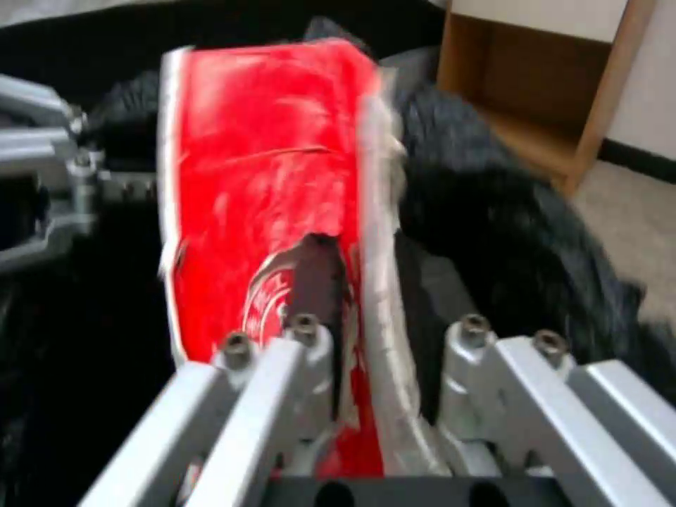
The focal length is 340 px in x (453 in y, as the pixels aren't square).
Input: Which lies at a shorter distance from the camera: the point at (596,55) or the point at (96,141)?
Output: The point at (96,141)
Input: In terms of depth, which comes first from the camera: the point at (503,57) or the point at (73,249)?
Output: The point at (73,249)
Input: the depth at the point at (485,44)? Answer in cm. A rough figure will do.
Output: 108 centimeters
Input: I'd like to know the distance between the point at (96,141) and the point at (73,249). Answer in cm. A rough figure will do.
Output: 4 centimeters
